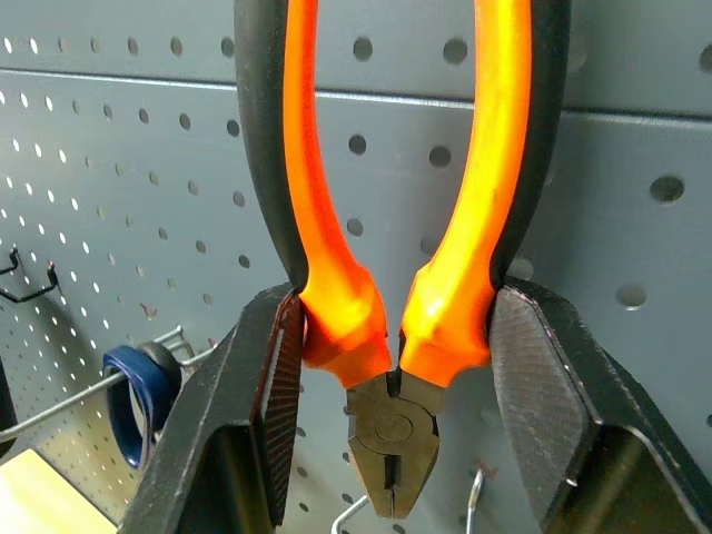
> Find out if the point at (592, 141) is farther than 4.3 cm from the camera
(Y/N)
Y
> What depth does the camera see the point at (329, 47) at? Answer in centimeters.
11.4 cm
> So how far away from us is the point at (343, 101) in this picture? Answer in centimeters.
11.8 cm
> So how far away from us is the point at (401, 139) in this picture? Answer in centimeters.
11.3 cm
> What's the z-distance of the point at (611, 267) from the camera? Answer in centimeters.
9.9 cm
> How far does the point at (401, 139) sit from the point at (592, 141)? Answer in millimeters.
44 mm
